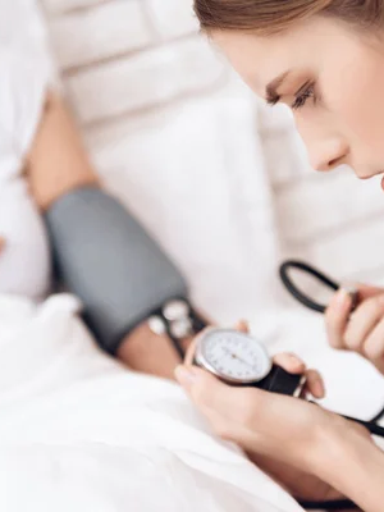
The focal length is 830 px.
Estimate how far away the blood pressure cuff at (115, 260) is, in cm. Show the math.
Edge pixels: (56, 199), (147, 318)
True size: about 18.8 cm
Size in pixels = sqrt((147 - 56)^2 + (318 - 199)^2) = 150 px
Distance = focal length * true size / size in pixels = 830 * 18.8 / 150 = 104.0 cm
